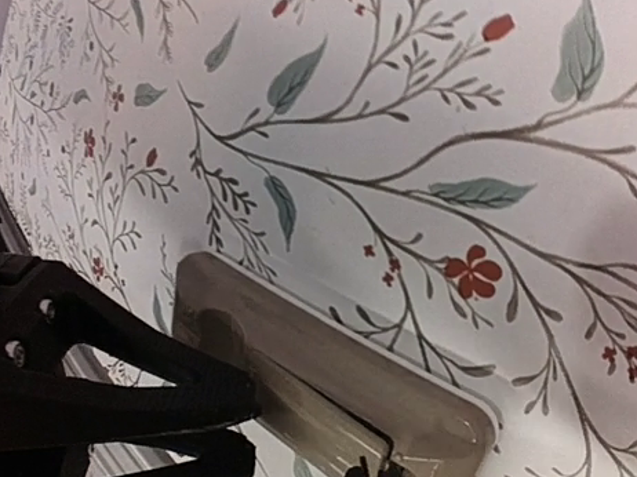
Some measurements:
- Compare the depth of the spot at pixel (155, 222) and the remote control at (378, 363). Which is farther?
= spot at pixel (155, 222)
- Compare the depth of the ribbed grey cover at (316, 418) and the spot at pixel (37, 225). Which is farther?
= spot at pixel (37, 225)
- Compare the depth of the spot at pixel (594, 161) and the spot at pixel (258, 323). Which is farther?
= spot at pixel (258, 323)
